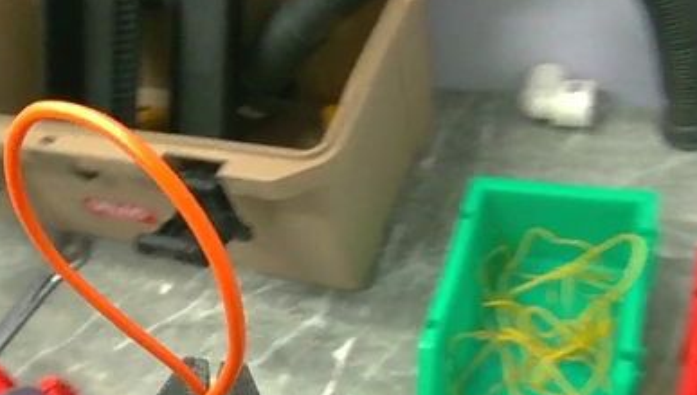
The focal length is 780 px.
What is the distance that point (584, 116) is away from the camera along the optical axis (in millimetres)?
664

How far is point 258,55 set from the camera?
2.153ft

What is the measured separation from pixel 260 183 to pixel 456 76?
31.8 centimetres

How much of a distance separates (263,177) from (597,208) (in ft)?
0.732

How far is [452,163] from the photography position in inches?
27.30

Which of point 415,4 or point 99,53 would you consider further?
point 99,53

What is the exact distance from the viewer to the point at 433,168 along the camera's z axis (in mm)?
694

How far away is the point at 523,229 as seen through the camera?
579mm

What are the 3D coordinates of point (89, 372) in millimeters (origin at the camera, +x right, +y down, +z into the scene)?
(-218, 146, 625)

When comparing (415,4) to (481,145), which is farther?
(481,145)

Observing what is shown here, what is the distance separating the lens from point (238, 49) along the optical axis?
641mm

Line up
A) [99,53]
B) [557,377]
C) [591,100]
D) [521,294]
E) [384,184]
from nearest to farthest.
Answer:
1. [557,377]
2. [521,294]
3. [384,184]
4. [591,100]
5. [99,53]

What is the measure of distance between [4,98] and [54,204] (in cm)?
15.2

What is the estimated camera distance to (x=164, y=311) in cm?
65.2

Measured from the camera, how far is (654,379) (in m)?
0.530

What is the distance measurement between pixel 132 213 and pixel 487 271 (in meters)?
0.289

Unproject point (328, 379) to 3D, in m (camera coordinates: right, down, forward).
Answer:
(-0.016, 0.136, 0.578)

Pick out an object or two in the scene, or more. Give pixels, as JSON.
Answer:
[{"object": "orange strand", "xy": [132, 154]}]
